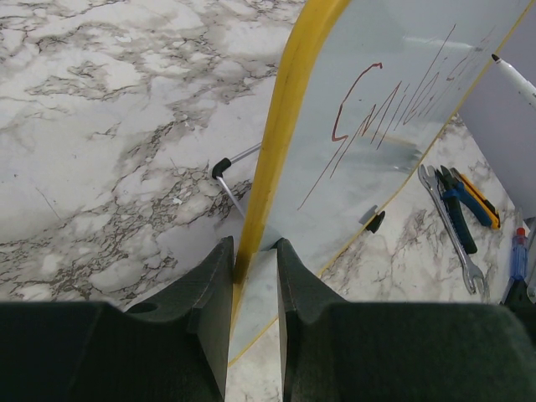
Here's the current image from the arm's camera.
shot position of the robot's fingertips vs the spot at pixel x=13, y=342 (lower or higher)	higher
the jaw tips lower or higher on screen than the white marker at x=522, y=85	lower
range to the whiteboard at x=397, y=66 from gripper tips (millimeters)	96
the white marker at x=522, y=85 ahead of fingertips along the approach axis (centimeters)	16.4
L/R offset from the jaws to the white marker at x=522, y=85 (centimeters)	21.3 to the right
